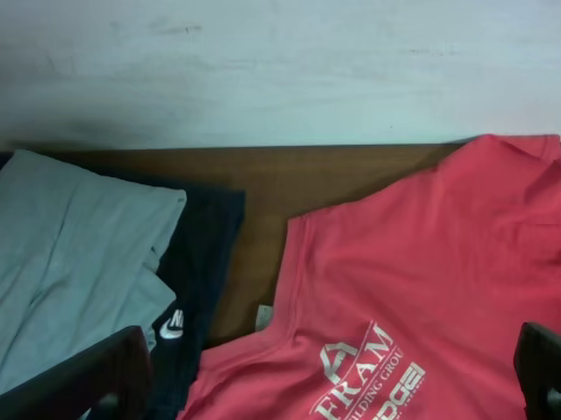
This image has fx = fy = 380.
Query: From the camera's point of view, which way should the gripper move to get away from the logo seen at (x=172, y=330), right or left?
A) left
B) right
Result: B)
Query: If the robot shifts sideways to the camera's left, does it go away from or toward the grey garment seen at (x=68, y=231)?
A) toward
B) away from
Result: A)
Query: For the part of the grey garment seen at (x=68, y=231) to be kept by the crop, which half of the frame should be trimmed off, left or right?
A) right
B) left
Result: A)
